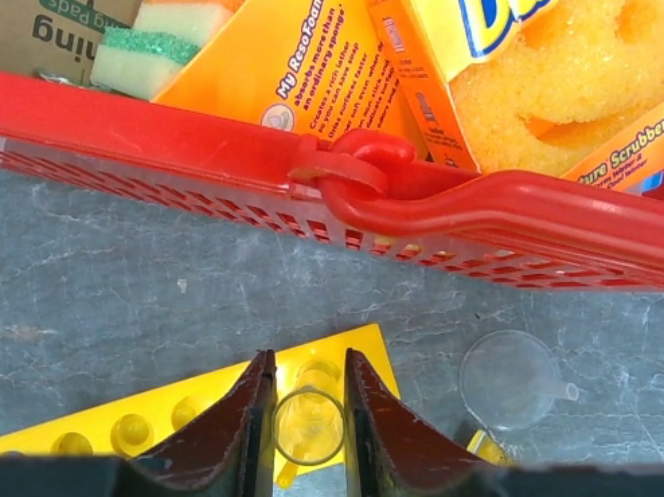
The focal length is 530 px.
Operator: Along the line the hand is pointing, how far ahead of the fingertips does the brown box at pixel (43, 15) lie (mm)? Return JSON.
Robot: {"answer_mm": 129}
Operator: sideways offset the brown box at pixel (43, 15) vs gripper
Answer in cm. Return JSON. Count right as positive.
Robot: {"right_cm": -10.2}
